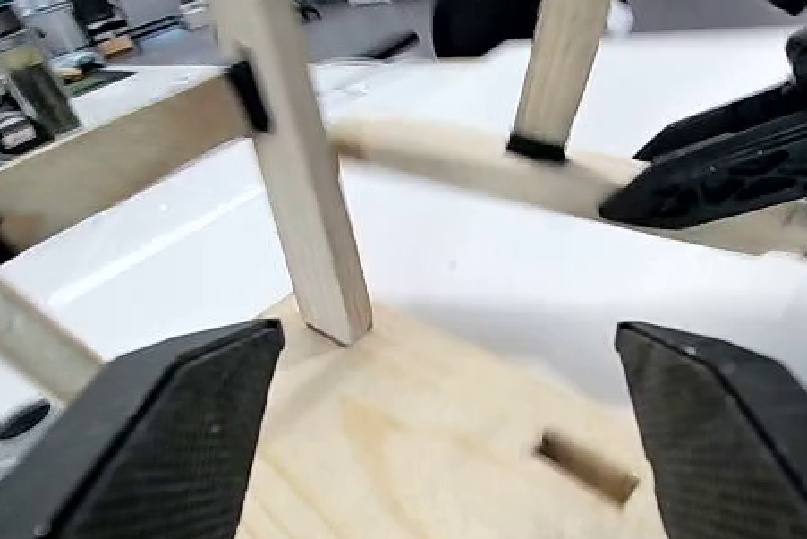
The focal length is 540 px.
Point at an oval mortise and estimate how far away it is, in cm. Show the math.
Pixel: (596, 473)
Opposite edges: (541, 442), (632, 492)
Size in pixels = √((632 − 541)² + (492 − 442)²) = 104 px
Real size ≈ 3.4 cm
Distance from the camera = focal length × real size / size in pixels = 540 × 3.4 / 104 = 17.7 cm
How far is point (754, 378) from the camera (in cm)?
6.7
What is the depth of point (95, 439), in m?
0.057
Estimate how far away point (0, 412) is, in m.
0.302
